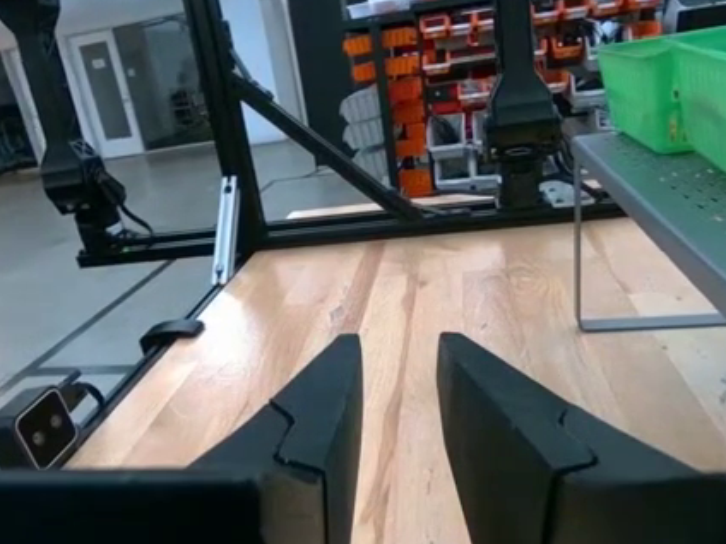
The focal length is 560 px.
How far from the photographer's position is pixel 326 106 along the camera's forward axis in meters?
3.505

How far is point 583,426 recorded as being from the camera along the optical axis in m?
0.069

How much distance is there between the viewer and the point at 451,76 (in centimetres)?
236.1

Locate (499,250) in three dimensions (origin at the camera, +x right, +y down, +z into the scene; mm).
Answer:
(152, -24, 629)

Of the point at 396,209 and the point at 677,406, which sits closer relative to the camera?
the point at 677,406

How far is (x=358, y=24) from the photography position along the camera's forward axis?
7.848 feet

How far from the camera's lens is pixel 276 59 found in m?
3.923

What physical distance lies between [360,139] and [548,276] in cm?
211.3

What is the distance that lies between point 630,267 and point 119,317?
243.9cm

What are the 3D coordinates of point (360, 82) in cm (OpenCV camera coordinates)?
(-1.3, -85.4, 248.2)

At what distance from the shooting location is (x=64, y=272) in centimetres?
319.6

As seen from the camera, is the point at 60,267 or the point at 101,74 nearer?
the point at 60,267

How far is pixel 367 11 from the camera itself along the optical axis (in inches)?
92.11

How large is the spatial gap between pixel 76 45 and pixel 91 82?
29.6 centimetres

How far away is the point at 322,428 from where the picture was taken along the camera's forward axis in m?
0.067

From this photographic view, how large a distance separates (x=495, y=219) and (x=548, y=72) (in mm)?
1607

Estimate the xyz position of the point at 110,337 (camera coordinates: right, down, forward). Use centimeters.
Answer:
(-108.5, 28.3, 233.7)

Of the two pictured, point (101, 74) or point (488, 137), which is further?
point (101, 74)

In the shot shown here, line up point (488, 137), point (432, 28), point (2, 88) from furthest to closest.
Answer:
point (2, 88) → point (432, 28) → point (488, 137)

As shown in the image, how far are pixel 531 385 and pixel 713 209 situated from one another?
19.0 centimetres

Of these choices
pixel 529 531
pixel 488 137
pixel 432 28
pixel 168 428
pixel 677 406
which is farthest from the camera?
pixel 432 28

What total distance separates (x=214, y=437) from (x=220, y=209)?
38.3cm

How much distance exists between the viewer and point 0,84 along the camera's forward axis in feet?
13.603
